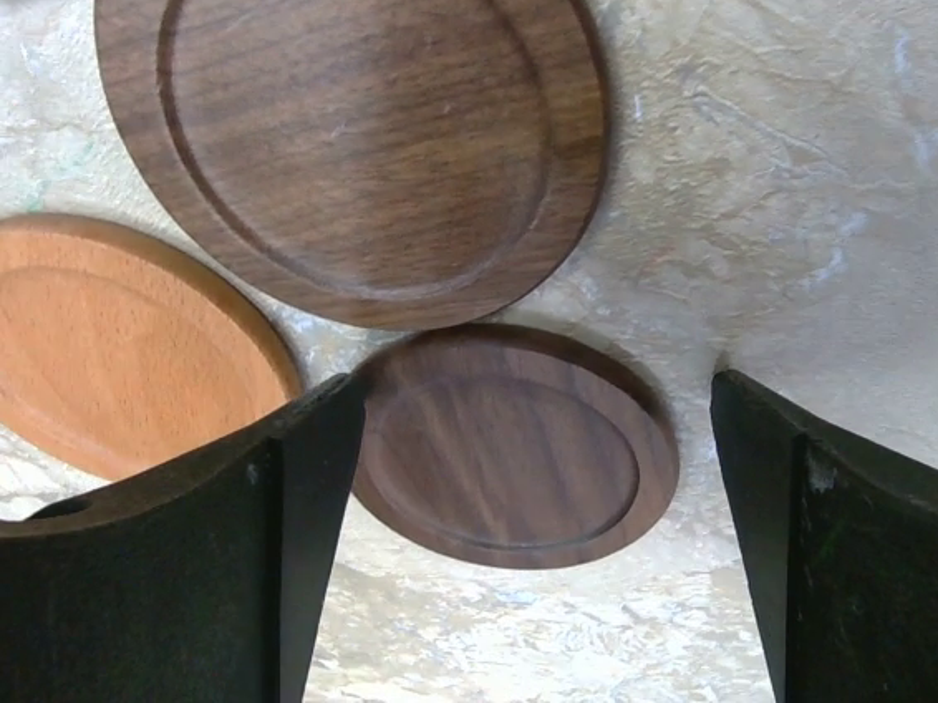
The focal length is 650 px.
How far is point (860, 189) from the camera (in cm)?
11.9
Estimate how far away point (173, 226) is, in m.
0.14
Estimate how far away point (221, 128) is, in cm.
11.6
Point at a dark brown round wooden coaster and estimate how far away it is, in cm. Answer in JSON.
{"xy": [358, 93], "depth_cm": 11.0}
